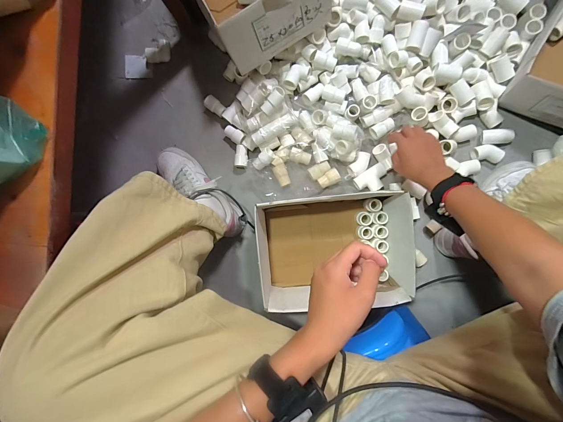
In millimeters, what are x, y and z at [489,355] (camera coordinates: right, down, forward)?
(253, 176, 336)

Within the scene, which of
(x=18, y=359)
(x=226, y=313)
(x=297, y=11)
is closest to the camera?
(x=18, y=359)

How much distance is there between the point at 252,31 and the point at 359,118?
0.287m

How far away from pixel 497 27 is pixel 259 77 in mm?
511

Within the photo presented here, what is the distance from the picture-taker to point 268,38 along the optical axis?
0.530 meters

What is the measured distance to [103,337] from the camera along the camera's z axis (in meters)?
0.275

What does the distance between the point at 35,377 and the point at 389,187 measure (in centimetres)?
64.2

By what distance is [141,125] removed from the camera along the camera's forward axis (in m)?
0.685

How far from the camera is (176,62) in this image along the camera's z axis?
68.6cm

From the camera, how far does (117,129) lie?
0.697m

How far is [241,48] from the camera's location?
1.741 ft

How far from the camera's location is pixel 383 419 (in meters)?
0.300

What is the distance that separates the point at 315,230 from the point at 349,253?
358 mm

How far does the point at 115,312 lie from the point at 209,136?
47.8 centimetres

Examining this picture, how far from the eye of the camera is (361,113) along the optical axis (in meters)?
0.623

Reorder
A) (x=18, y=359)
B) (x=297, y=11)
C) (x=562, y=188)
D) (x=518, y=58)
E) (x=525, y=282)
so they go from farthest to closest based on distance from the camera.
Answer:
(x=518, y=58) → (x=297, y=11) → (x=562, y=188) → (x=525, y=282) → (x=18, y=359)

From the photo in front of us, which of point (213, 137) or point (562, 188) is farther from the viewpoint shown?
point (213, 137)

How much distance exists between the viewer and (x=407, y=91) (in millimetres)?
590

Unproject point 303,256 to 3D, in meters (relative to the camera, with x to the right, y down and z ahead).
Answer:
(0.052, 0.110, 0.667)

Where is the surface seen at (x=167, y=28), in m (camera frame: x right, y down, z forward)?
(-0.281, -0.450, 0.680)

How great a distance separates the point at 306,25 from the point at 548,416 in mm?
673

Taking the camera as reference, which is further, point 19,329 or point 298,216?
point 298,216

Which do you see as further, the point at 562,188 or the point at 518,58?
the point at 518,58
